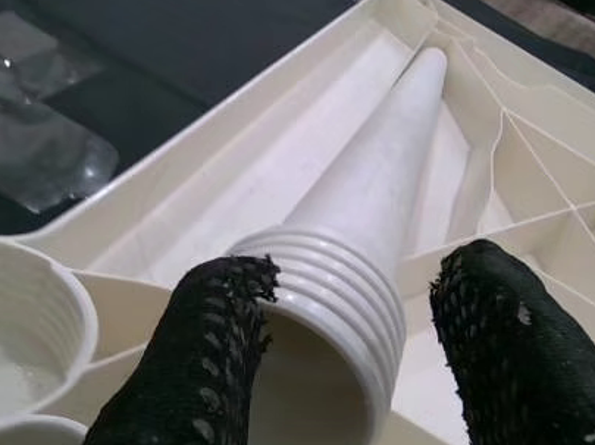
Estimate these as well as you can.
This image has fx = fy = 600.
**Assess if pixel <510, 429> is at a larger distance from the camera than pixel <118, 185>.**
Nope

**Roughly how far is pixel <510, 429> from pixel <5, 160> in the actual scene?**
Estimated: 204 millimeters.

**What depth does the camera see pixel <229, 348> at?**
The depth is 73 millimeters.

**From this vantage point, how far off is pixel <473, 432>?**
It's roughly 82 millimeters from the lens.

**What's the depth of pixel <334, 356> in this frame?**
104 millimeters, roughly.

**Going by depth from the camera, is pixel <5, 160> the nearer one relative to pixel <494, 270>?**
Nope

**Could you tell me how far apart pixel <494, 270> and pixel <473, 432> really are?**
23 millimeters

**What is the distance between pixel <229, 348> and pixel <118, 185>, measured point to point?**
Close to 128 millimeters.

